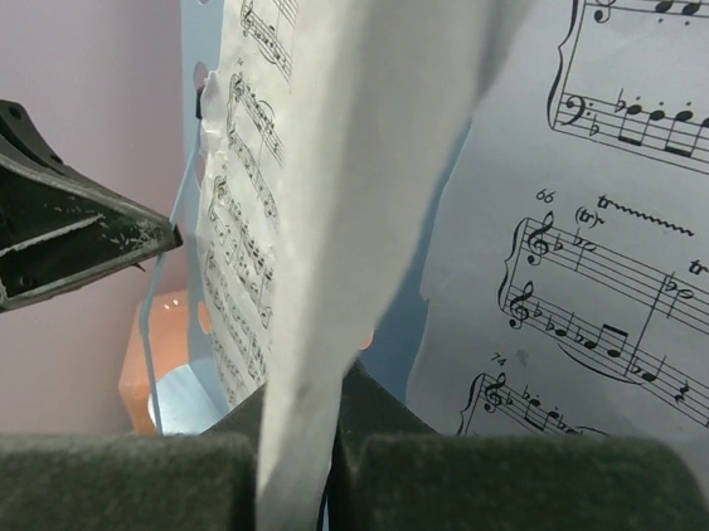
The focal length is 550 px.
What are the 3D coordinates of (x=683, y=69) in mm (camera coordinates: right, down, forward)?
(47, -28, 82)

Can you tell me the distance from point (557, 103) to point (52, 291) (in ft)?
0.76

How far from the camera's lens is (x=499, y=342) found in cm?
12.0

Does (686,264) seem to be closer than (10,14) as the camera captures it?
Yes

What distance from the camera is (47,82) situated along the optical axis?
0.65 meters

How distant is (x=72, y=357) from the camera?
0.80m

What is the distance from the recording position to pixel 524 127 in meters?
0.10

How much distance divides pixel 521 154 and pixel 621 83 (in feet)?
0.07

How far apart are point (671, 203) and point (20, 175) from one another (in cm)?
25.2

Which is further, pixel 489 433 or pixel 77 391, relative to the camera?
pixel 77 391

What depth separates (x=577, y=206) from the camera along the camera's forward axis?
0.328 feet

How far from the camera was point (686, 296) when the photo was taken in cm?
8.9

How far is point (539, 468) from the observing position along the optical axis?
3.4cm

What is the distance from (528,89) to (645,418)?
2.46 inches

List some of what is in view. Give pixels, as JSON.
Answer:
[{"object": "crumpled page", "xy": [350, 160]}]

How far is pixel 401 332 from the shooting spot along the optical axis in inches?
5.65

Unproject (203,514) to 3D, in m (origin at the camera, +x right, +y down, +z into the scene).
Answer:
(-0.009, 0.015, 0.031)
